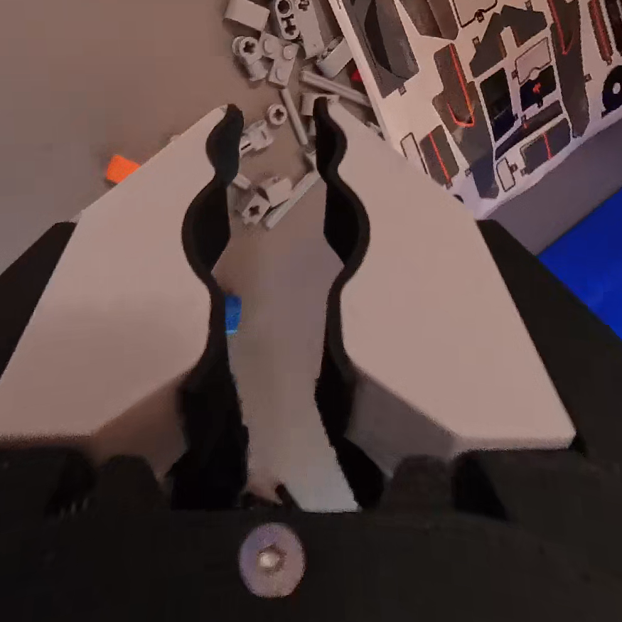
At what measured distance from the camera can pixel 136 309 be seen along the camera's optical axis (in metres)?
0.08

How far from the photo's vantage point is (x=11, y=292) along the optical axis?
0.08 meters

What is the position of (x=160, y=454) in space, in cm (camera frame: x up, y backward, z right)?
(-1.6, -7.6, -1.9)

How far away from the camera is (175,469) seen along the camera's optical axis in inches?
10.02

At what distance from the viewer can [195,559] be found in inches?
2.20

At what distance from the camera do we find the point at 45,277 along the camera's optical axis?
0.08 m

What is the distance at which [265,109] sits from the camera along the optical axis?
0.670ft

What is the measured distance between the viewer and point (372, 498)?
0.31m

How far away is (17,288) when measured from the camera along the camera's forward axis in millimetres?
81

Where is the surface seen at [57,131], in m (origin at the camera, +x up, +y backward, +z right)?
(0.058, -0.173, -0.082)

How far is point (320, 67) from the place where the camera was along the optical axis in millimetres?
204
